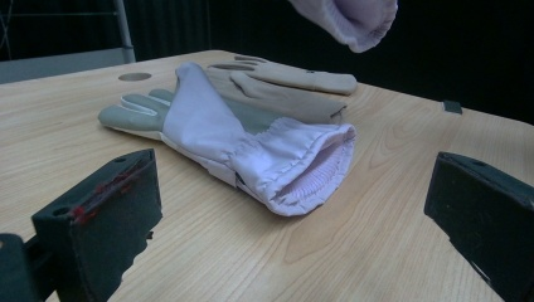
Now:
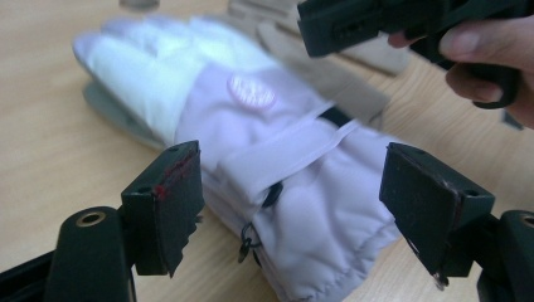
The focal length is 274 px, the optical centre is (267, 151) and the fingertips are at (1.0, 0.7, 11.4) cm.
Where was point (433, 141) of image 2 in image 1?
[389, 126]
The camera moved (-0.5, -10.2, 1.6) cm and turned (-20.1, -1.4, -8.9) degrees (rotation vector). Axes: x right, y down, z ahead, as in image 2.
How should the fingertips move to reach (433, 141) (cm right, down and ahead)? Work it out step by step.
In image 1: (389, 126)
Lens distortion: small
Corrected for the turn = (389, 126) rotated by (20.1, 1.4, 8.9) degrees = (419, 44)
Shift in y = 44 − 141 = -97 px
Pixels from centre = 44 − 151 = -107 px
Depth = (focal length × move down − pixels from centre × move ahead) / shift = (274 × (-10.2) − (-107) × 1.6) / (-97) = (-2794.8 − (-171.2)) / (-97) = -2623.6 / (-97) = 27.0 cm
Right of the camera ≈ 16.6 cm
Down from the camera ≈ -1.0 cm
From the fingertips = (right, down, depth) − fingertips = (16.6, -1.0, 27.0) − (1.0, 0.7, 11.4) = (15.6, -1.7, 15.6) cm
Between the fingers? no
